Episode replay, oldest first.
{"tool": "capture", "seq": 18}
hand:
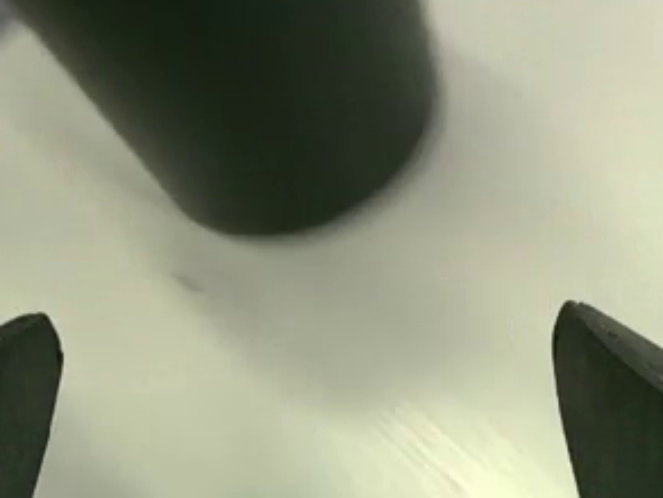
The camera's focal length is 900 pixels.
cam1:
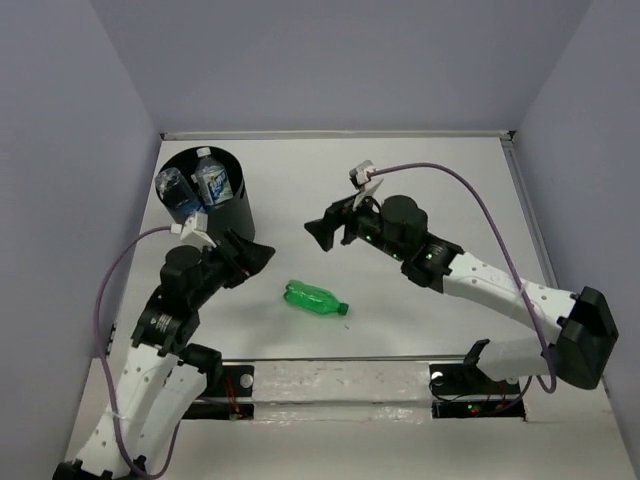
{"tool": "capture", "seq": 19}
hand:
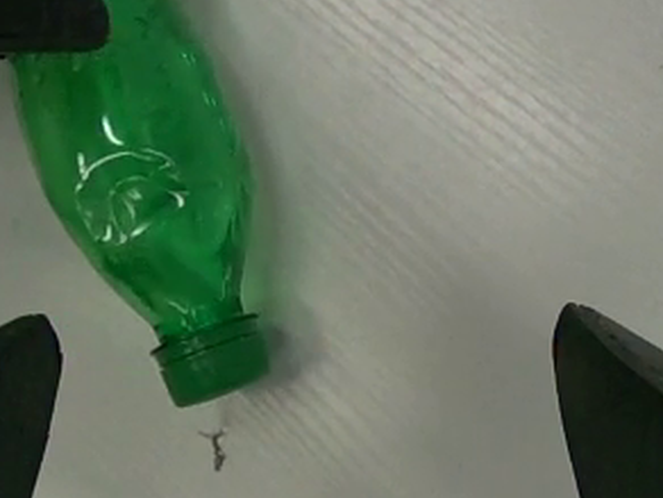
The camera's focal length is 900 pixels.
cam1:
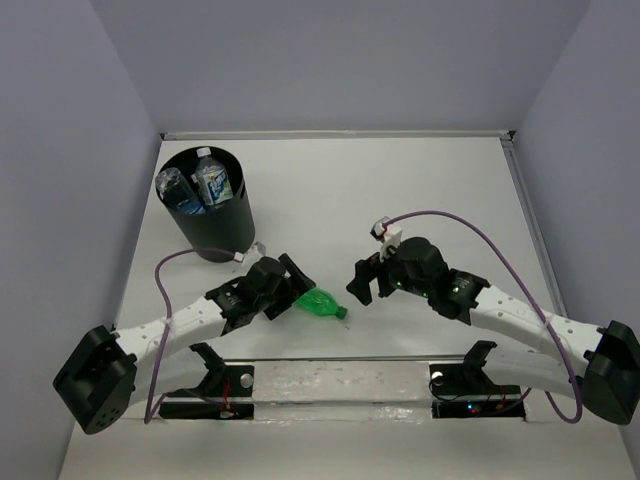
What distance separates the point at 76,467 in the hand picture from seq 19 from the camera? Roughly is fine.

0.30 metres

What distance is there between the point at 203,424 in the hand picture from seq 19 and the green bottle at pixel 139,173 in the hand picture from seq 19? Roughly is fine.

0.08 metres

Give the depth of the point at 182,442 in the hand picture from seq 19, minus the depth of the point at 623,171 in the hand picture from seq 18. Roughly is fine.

-0.17 metres

